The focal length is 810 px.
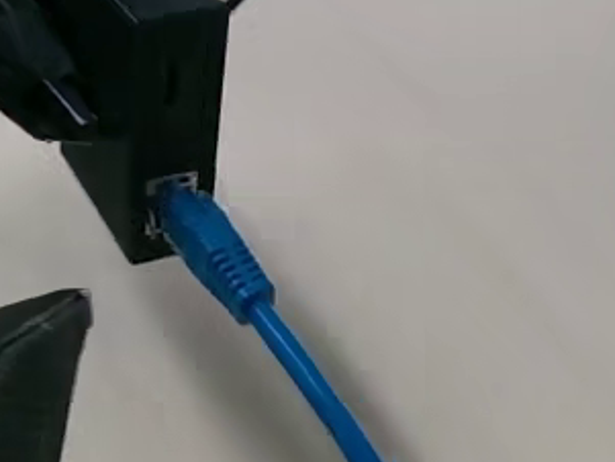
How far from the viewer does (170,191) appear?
17.8cm

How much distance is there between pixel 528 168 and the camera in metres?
0.420

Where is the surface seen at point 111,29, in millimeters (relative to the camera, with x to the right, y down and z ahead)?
(-38, -39, 156)

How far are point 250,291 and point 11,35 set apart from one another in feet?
0.239

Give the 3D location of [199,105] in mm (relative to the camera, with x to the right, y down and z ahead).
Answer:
(-23, -26, 168)

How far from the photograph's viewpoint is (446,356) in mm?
339

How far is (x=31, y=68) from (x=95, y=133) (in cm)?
1.9

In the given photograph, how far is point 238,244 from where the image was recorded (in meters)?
0.175

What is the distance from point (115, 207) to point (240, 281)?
0.039 meters

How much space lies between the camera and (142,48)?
0.152 m

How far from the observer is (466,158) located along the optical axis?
1.407 feet

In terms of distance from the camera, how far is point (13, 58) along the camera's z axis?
164 mm

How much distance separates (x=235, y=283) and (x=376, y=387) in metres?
0.173

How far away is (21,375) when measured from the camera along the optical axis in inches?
3.02

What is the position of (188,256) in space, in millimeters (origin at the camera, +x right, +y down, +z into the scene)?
(-26, 6, 178)

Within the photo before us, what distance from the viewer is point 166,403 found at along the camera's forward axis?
328mm
